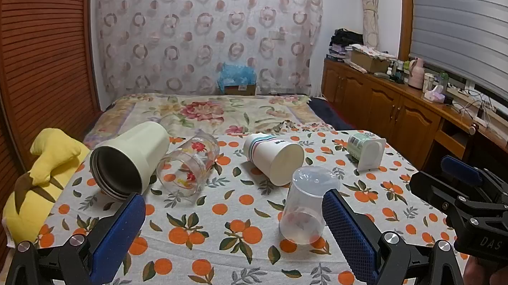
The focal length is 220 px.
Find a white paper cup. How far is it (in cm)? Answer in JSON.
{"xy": [274, 157], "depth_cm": 30.2}
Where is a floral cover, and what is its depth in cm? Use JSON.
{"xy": [213, 110], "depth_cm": 133.1}
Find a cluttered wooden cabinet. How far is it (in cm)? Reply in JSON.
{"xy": [395, 99], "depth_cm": 127.2}
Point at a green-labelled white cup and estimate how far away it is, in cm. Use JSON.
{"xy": [367, 148], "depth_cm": 35.0}
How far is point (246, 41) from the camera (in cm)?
207.9
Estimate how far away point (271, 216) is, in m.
0.275
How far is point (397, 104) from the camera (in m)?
1.252
